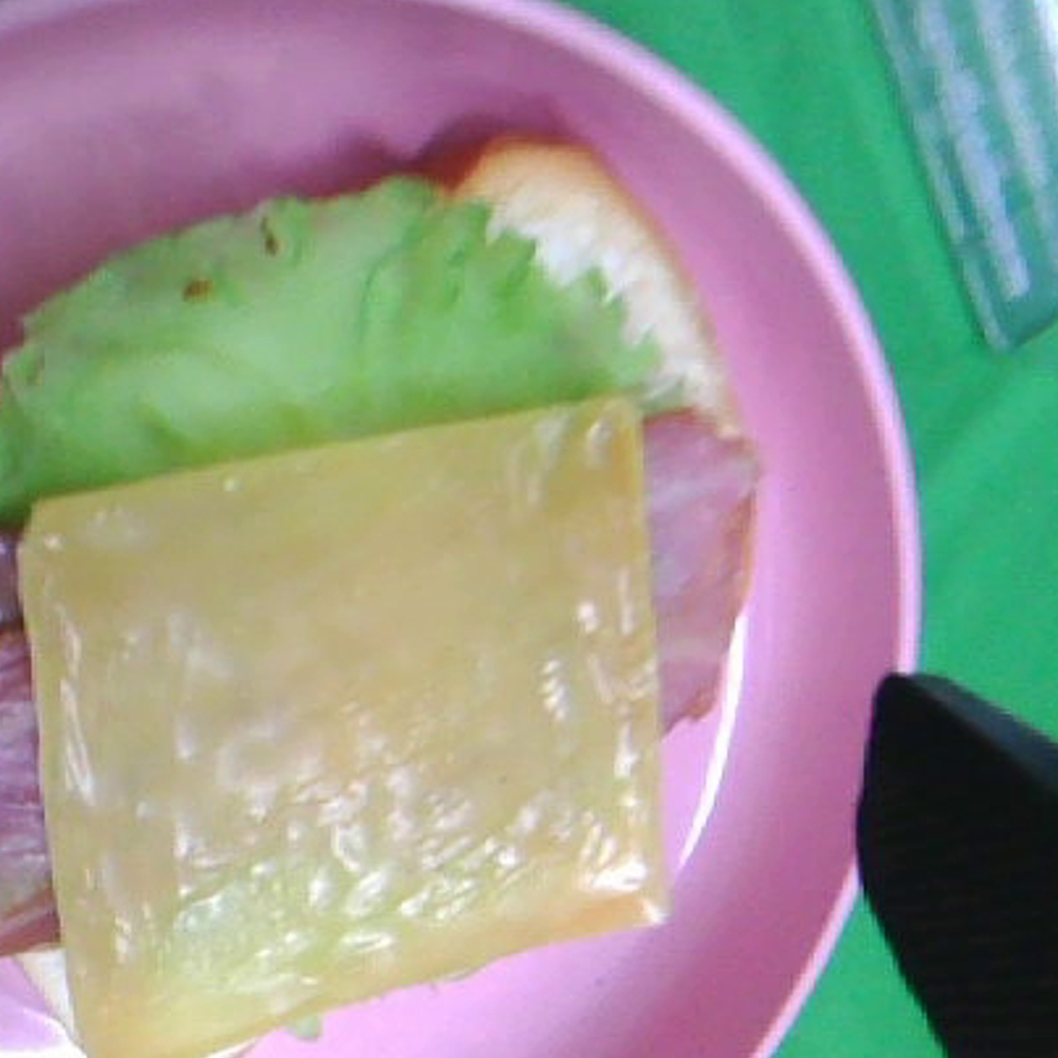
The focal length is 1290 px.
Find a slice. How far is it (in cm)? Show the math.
Position in the image: (347, 702)
Opposite edges: (44, 799), (658, 697)
Apparent span = √((658 − 44)² + (799 − 697)²) = 622 px
Real span ≈ 8.8 cm
Depth = focal length × real span ÷ apparent span = 1290 × 8.8 ÷ 622 = 18.3 cm
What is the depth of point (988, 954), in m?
0.096
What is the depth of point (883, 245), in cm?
23.4
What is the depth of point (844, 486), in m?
0.210
